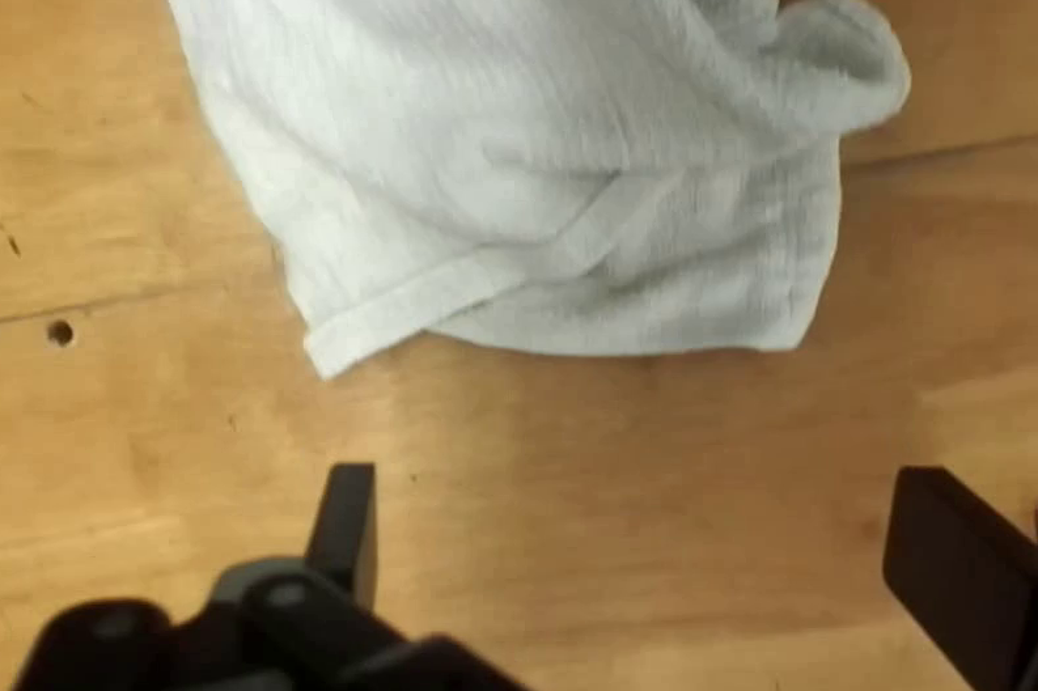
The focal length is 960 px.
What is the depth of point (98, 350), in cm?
33.6
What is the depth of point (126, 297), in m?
0.333
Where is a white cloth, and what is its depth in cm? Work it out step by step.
Pixel: (530, 111)
Opposite edges: (214, 132), (847, 132)
Span in pixels = 847 - 214 = 633 px
True span ~ 19.7 cm
Depth = focal length * true span / span in pixels = 960 * 19.7 / 633 = 29.9 cm
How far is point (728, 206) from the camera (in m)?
0.310
